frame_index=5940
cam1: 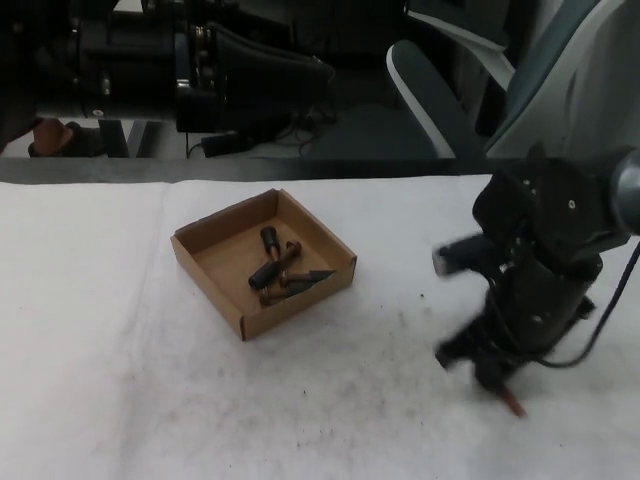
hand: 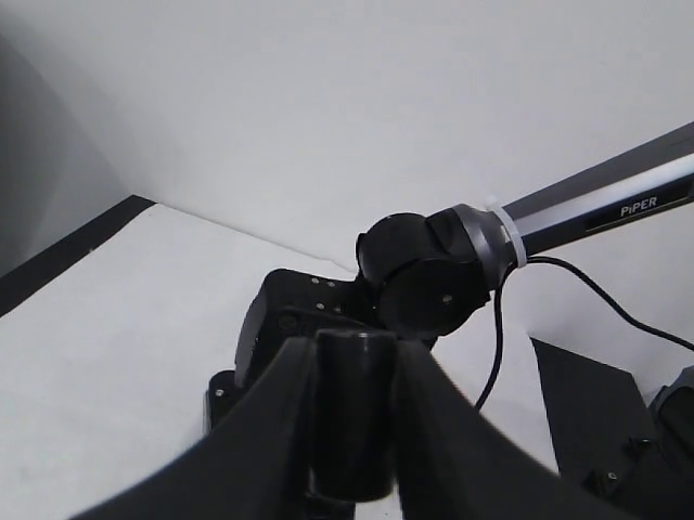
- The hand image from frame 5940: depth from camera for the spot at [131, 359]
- 51.6 centimeters.
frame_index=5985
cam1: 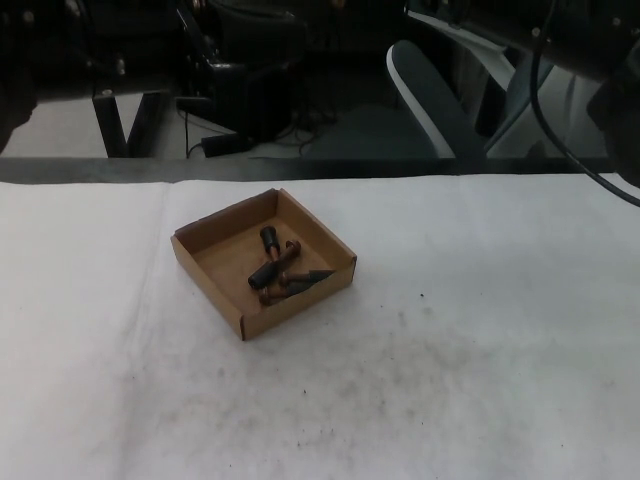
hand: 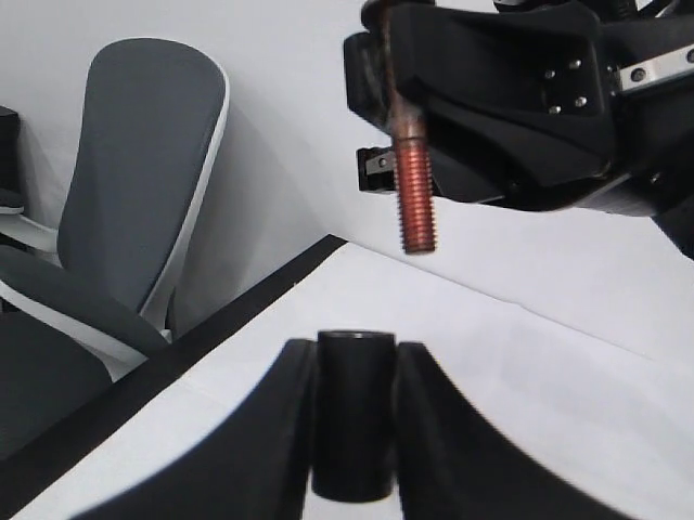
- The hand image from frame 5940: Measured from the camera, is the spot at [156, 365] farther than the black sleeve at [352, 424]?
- Yep.
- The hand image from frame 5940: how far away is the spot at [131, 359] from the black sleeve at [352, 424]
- 46.9 centimeters.
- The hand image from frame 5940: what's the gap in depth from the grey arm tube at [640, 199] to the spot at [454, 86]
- 25.8 centimeters.
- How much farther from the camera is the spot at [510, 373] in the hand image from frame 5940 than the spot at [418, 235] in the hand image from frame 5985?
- 54.5 centimeters.
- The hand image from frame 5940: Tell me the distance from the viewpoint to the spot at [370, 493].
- 10.2 centimeters.
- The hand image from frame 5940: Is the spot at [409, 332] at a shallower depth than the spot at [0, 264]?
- Yep.
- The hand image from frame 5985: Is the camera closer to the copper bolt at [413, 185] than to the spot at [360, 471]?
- Nope.
